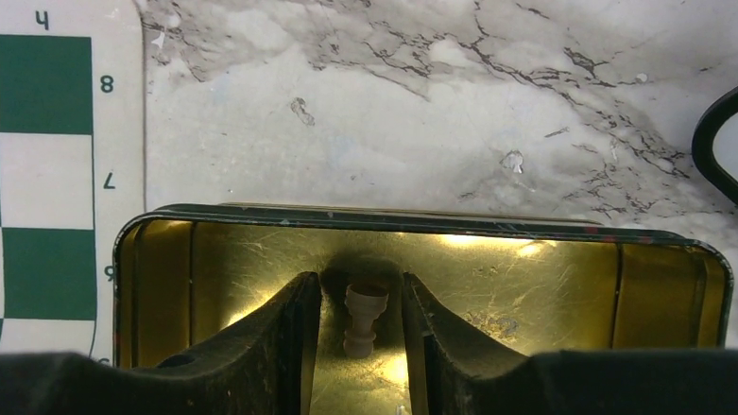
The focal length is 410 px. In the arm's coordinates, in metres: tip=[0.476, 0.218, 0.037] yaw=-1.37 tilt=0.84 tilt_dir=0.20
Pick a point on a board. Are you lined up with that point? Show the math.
Board: pixel (55, 47)
Spot straight below the gripper: (359, 278)
Gap right in the image ≈ -0.118 m
Gap up in the image ≈ 0.089 m
Image right, in the arm's axes = (cos(yaw), sin(yaw)) = (cos(-1.37), sin(-1.37)) = (0.199, -0.980)
Image up, in the arm's axes = (-sin(yaw), cos(yaw)) = (0.980, 0.199)
Move = gap right × image right + gap up × image up = -0.118 × (0.199, -0.980) + 0.089 × (0.980, 0.199) = (0.064, 0.133) m
Goal = tip + move = (0.476, 0.218) + (0.064, 0.133) = (0.540, 0.351) m
Length of the move = √(0.064² + 0.133²) = 0.148 m
Lined up (within 0.02 m)? 0.148 ≥ 0.02, so no
